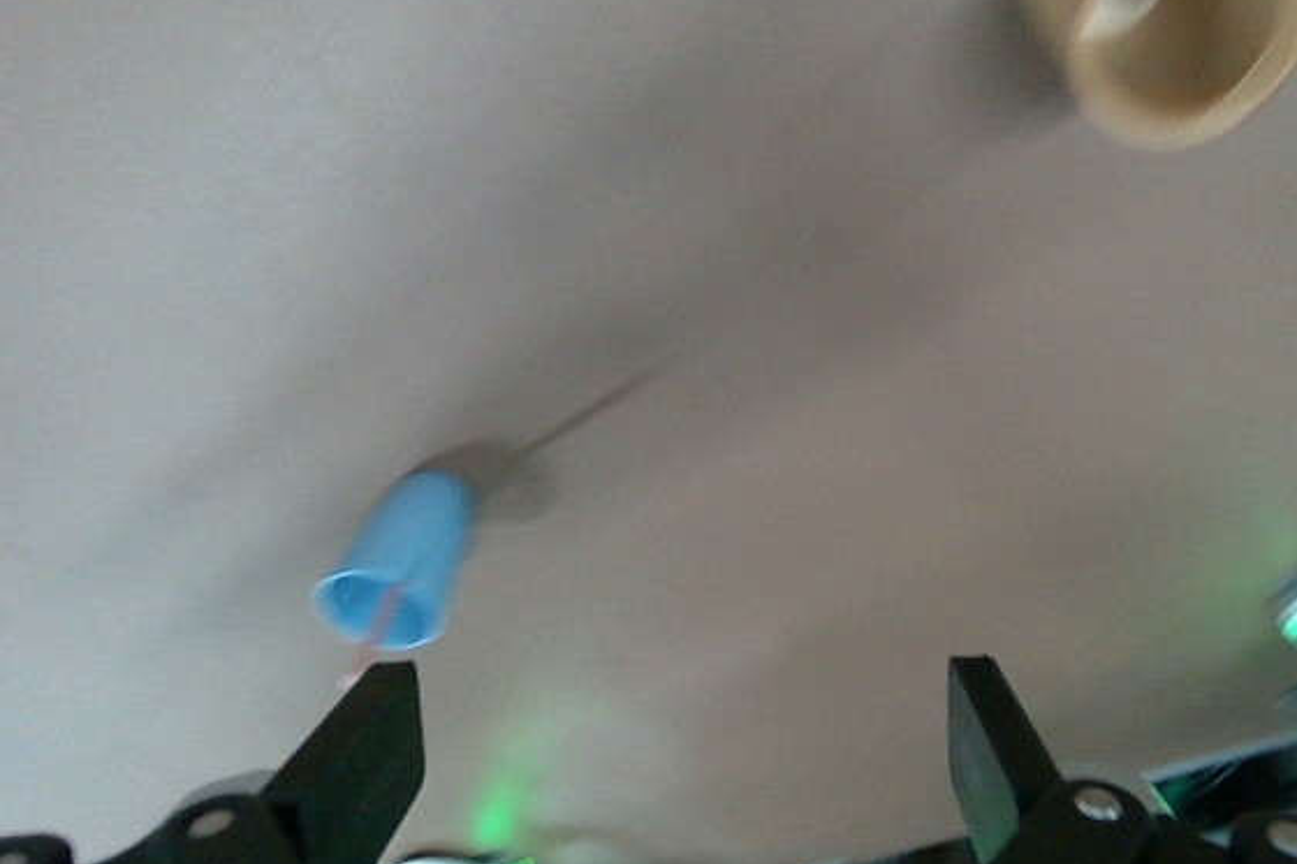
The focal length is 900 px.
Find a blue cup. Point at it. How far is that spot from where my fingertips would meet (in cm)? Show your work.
Where the fingertips would meet: at (687, 668), depth ≈ 16.4 cm
Blue cup: at (408, 547), depth ≈ 56.7 cm
Ahead = object depth - fingertip depth = 56.7 - 16.4 = 40.3 cm
Right of the fingertips ≈ -20.3 cm
Down from the fingertips ≈ 7.1 cm
Total distance = √(ahead² + right² + down²) = √(40.3² + (-20.3)² + 7.1²) = 45.7 cm
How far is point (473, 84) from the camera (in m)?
0.464
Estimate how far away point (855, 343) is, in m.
0.543
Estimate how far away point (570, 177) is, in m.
0.491
